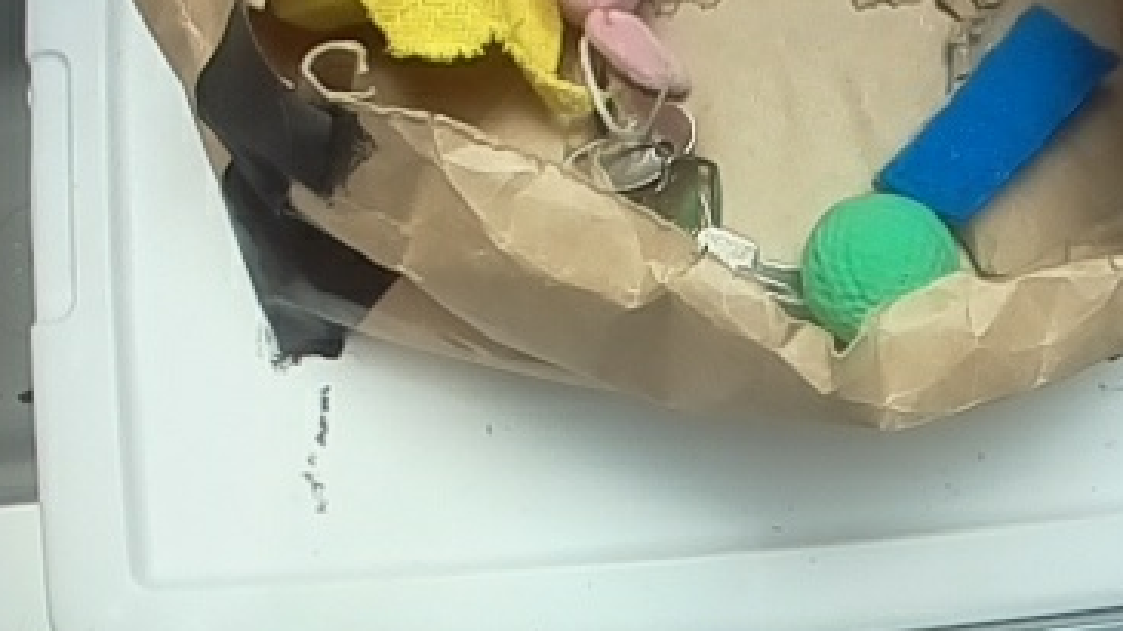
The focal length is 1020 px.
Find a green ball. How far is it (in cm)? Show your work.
Pixel: (881, 263)
Opposite edges: (801, 301), (933, 215)
Span in pixels = sqrt((933 - 801)^2 + (301 - 215)^2) = 158 px
Actual span ≈ 4.0 cm
Distance = focal length * actual span / span in pixels = 1020 * 4.0 / 158 = 25.8 cm
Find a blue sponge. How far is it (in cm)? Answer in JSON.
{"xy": [995, 115], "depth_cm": 27.5}
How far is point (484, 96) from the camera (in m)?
0.284
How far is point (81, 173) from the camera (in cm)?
29.4
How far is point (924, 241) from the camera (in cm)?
25.9
